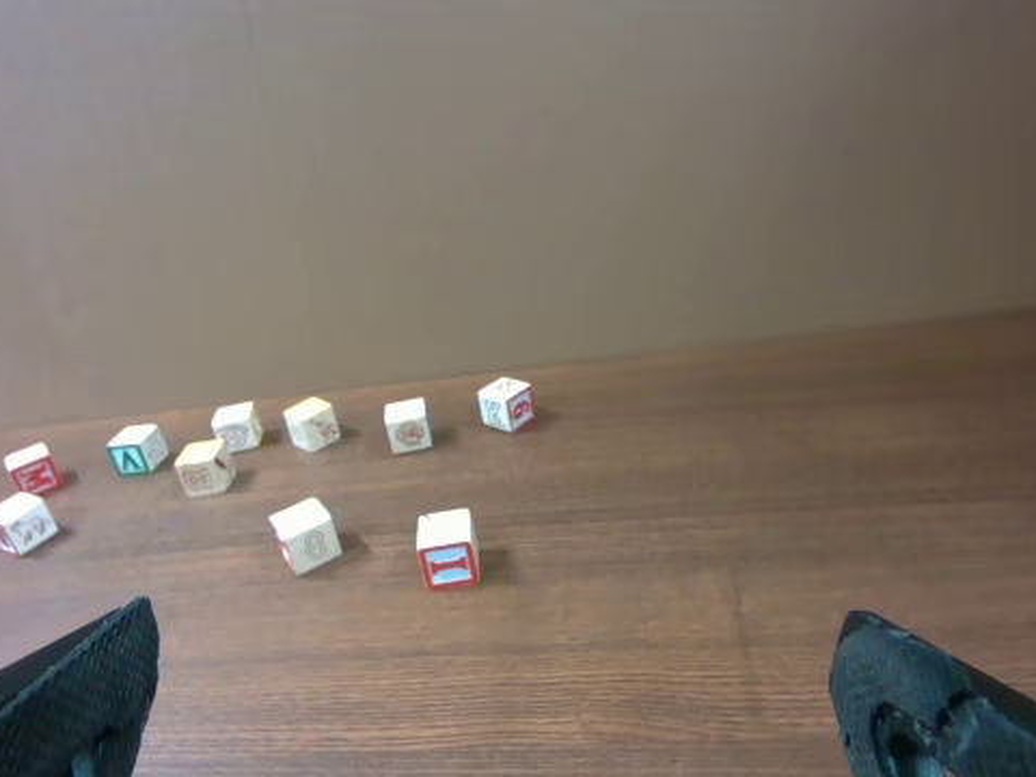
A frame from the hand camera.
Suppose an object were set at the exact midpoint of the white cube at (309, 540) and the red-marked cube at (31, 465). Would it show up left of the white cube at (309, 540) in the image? yes
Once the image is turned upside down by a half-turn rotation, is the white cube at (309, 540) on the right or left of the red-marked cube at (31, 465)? left
